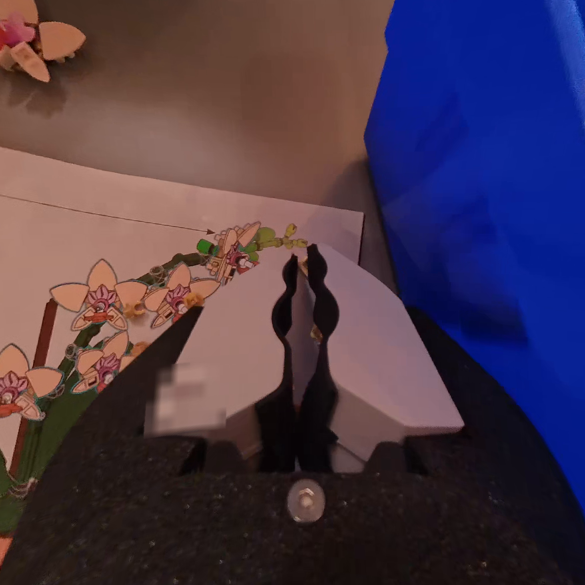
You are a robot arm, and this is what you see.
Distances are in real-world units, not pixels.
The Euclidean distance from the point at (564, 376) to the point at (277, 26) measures 18.8 centimeters.
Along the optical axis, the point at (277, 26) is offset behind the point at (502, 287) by 9.0 centimeters.
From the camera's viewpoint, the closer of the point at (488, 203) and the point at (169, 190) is the point at (488, 203).
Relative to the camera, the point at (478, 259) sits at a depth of 7.2 centimeters.
